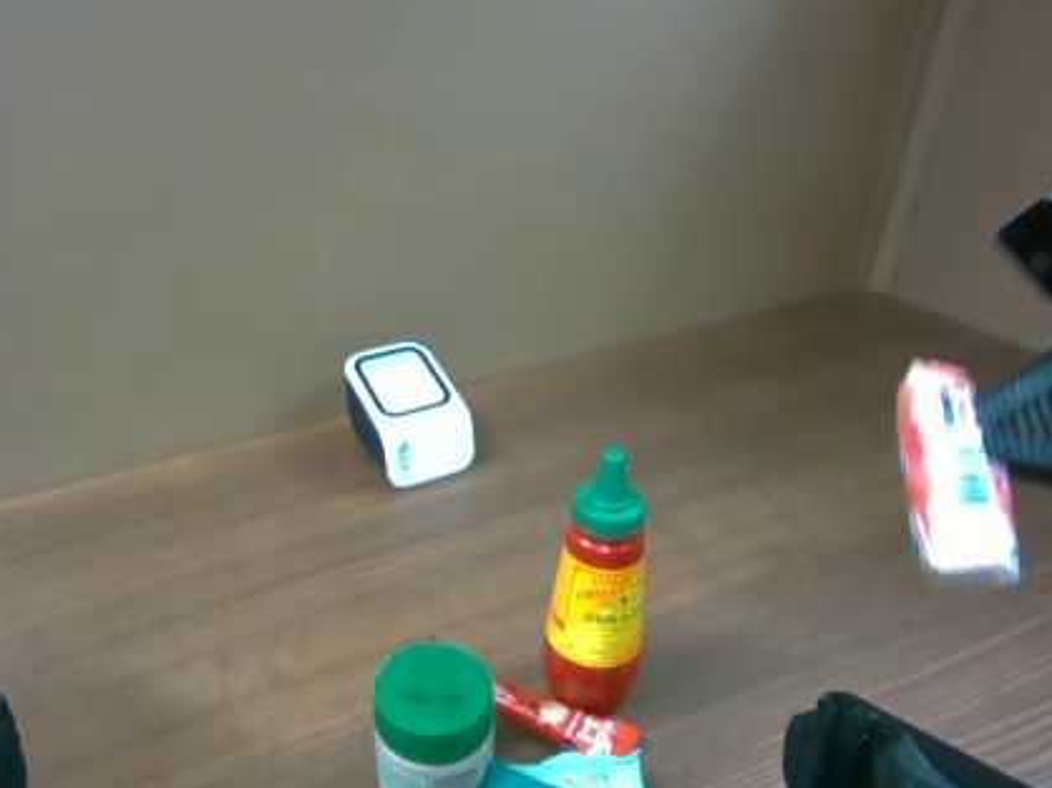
### How far from the camera would you say the bottle at (x=597, y=602) is? A rough figure will do.
roughly 19 inches

### Before I do anything, I need to know how wide the bottle at (x=597, y=602) is. A rough figure will do.
roughly 2 inches

